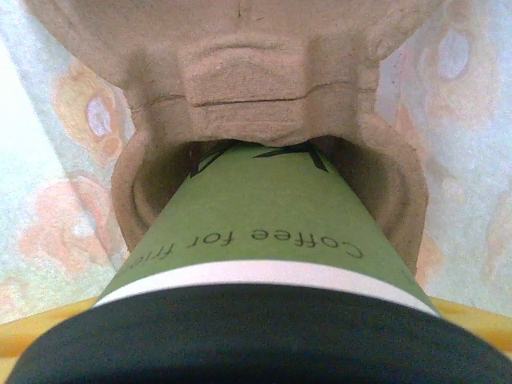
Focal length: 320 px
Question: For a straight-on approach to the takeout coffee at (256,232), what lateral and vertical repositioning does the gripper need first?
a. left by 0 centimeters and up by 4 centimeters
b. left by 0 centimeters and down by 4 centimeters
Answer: a.

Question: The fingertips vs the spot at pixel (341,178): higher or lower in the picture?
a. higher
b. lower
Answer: b.

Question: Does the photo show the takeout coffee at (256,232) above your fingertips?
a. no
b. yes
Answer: b.

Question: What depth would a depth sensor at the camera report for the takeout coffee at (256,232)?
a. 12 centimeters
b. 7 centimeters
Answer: b.

